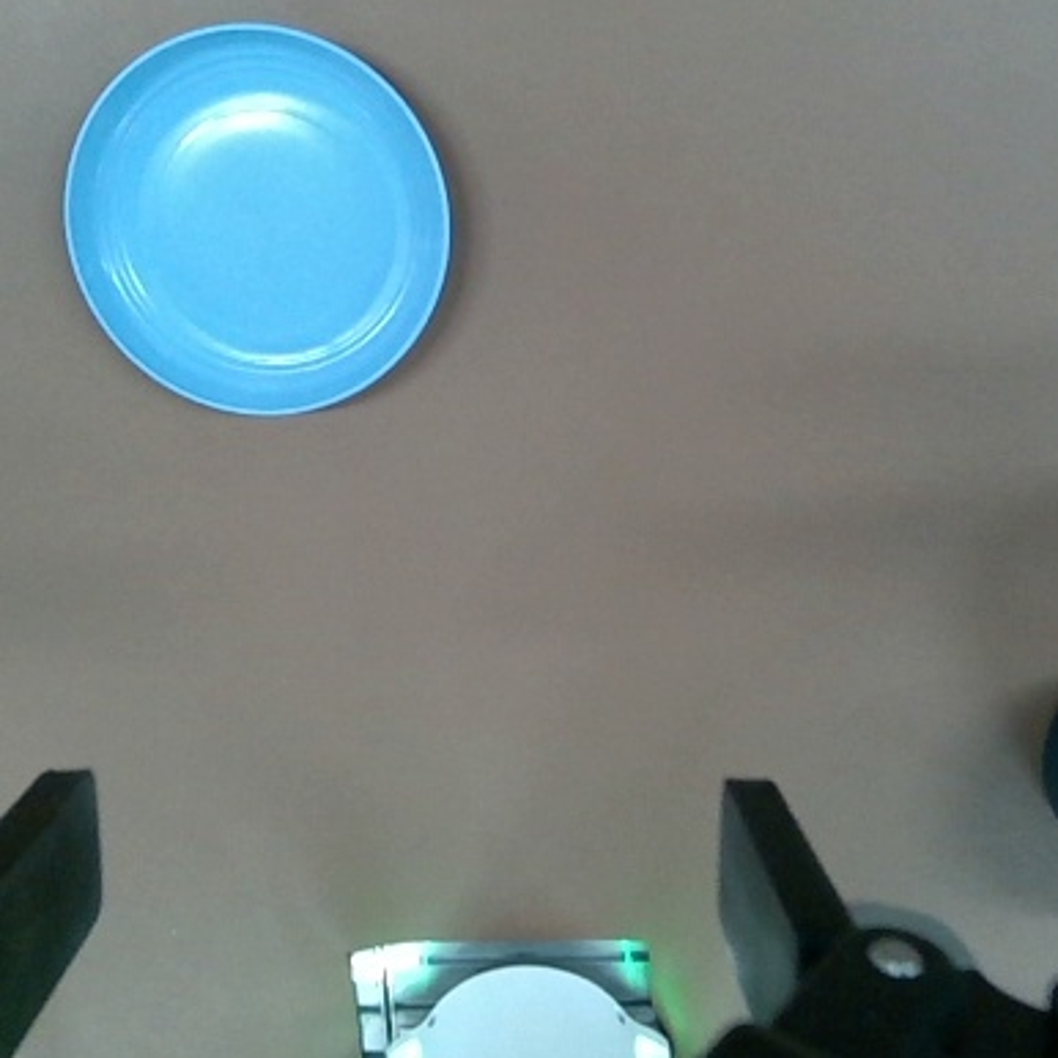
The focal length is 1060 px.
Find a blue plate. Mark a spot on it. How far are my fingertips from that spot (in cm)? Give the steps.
Where the fingertips would meet: at (419, 804), depth: about 16.4 cm
Blue plate: at (259, 220), depth: about 56.2 cm
Ahead = object depth - fingertip depth = 56.2 - 16.4 = 39.8 cm
Right of the fingertips: about -11.1 cm
Down from the fingertips: about -16.4 cm
Straight-line distance = sqrt(ahead^2 + right^2 + down^2) = sqrt(39.8^2 + (-11.1)^2 + (-16.4)^2) = 44.5 cm
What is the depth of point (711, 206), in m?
0.560
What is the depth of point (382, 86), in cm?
52.5
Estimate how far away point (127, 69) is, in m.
0.527
